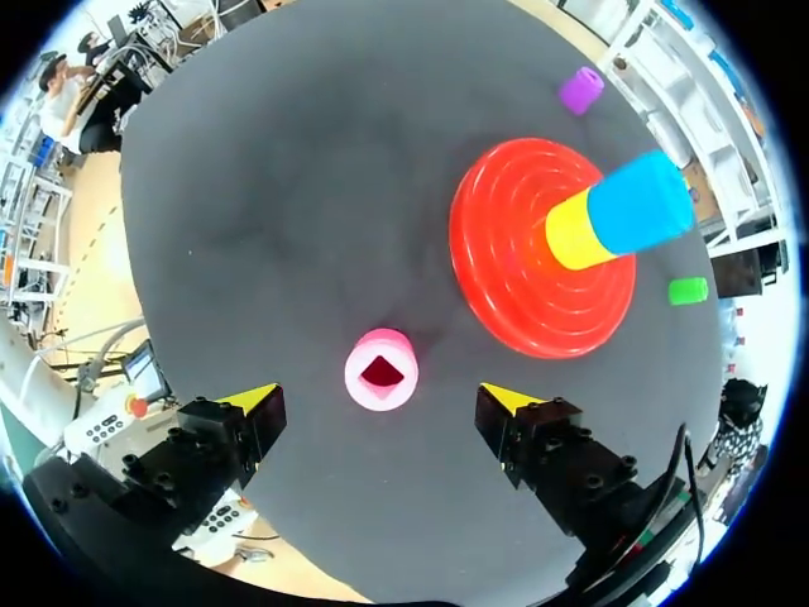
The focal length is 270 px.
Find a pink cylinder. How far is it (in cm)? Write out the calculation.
Location: (386, 385)
Edges: (345, 369), (417, 369)
Span in the image = 417 - 345 = 72 px
Real span ~ 3.4 cm
Distance = focal length * real span / span in the image = 270 * 3.4 / 72 = 12.8 cm
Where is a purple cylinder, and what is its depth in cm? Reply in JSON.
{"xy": [574, 101], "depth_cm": 17.2}
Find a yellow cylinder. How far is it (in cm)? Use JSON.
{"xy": [574, 243], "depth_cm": 12.9}
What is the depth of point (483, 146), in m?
0.18
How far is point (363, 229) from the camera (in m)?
0.18
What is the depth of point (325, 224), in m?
0.18
